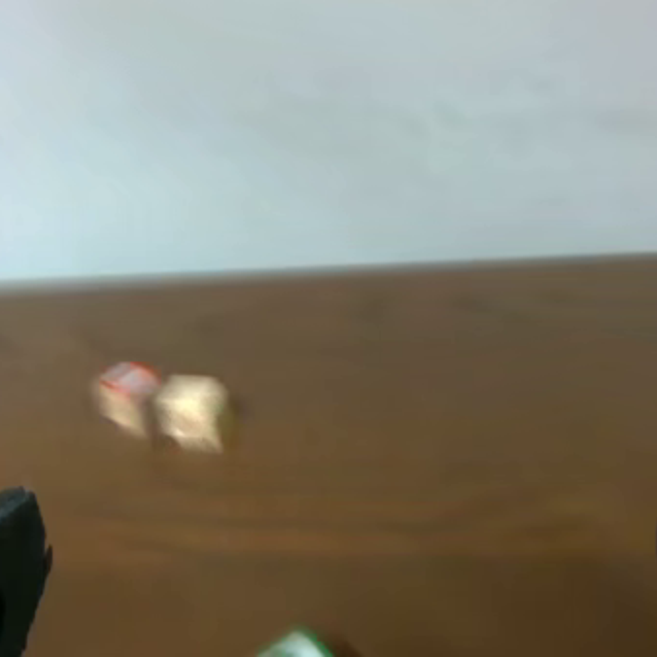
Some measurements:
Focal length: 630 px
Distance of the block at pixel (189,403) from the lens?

39.5 centimeters

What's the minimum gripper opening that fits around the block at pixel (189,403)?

4.7 centimeters

